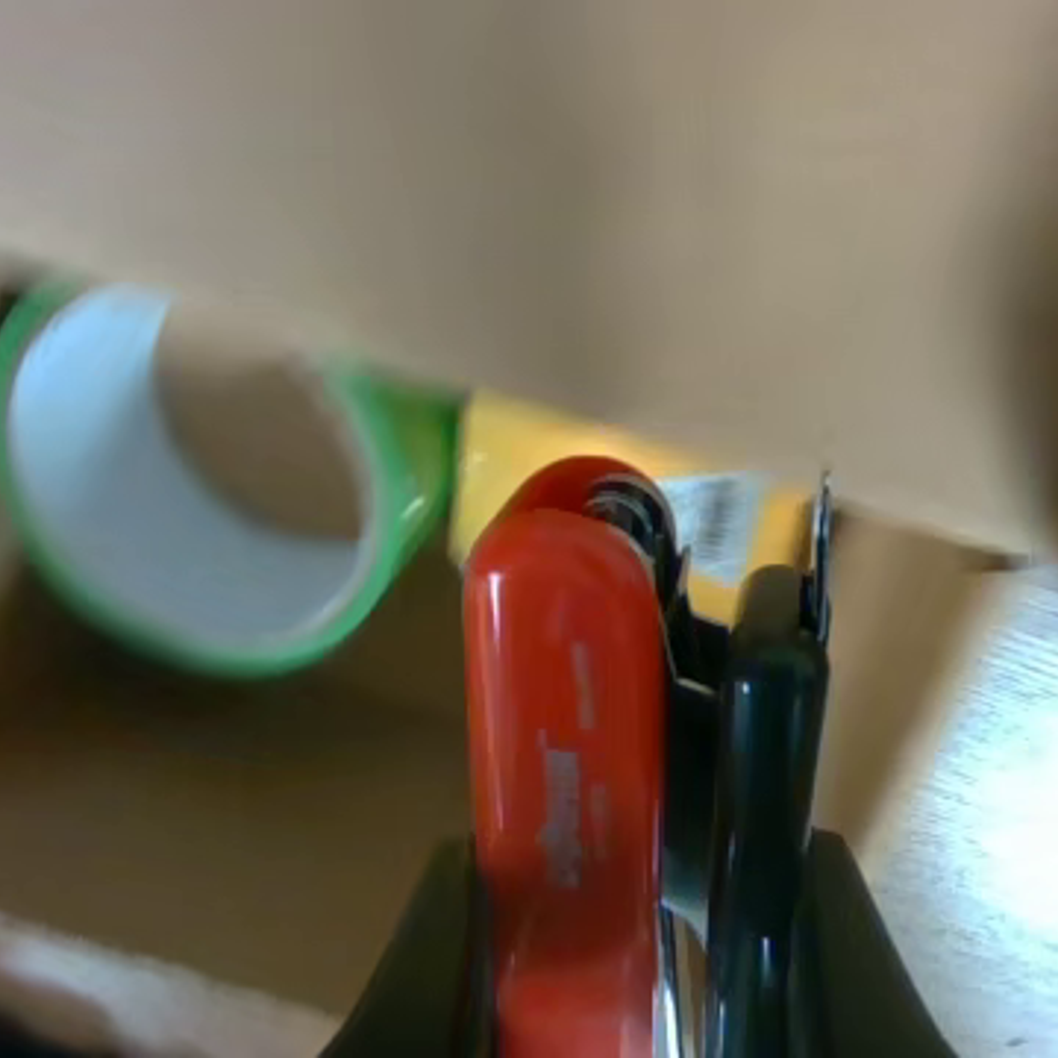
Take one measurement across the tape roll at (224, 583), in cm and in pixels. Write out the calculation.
Actual size ≈ 6.7 cm
Edge pixels: (136, 648), (233, 387)
Size in pixels = √((233 − 136)² + (648 − 387)²) = 278 px
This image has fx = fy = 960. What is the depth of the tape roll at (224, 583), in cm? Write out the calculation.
Depth = focal length × actual size ÷ size in pixels = 960 × 6.7 ÷ 278 = 23.1 cm
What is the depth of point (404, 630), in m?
0.26
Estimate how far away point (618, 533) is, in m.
0.07
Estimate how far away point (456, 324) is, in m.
0.12
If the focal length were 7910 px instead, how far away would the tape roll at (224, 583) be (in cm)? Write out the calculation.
Depth = focal length × actual size ÷ size in pixels = 7910 × 6.7 ÷ 278 = 190.6 cm
